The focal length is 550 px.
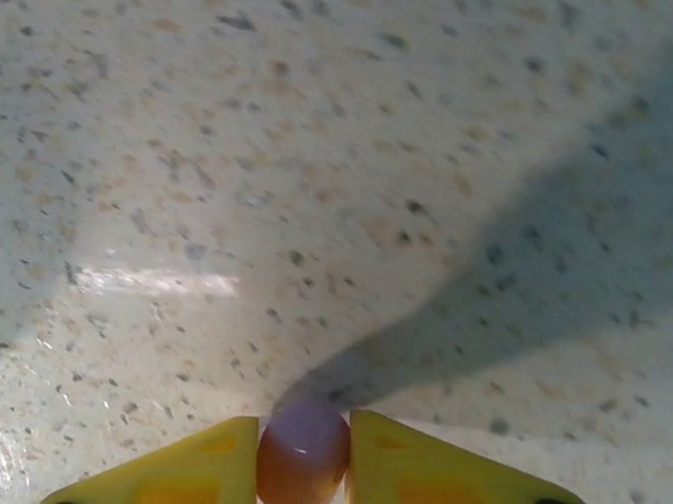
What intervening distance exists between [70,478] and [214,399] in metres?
0.05

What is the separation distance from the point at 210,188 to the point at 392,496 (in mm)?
53

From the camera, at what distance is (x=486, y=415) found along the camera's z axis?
9.9 centimetres

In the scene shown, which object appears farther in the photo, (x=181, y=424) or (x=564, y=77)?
(x=181, y=424)

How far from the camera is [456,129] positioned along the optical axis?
3.15 inches

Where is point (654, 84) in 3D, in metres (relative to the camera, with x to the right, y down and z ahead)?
(0.042, -0.022, 0.075)

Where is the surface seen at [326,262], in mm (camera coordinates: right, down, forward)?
(-2, 2, 91)

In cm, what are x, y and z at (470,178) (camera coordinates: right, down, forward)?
(2.0, -1.1, 8.3)

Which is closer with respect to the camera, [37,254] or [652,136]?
[652,136]

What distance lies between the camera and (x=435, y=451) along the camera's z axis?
77 mm

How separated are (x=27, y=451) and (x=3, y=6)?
0.09 m

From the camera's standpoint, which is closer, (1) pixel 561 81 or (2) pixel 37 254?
(1) pixel 561 81

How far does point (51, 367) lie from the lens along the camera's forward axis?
0.11 m

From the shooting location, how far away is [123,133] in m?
0.09

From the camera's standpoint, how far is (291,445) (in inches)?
3.29

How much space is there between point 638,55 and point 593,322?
0.04 m

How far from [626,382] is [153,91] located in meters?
0.09

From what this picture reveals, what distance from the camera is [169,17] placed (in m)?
0.08

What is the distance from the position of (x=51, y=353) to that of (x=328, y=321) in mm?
58

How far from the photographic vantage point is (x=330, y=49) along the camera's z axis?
77mm

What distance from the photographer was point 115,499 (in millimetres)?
64
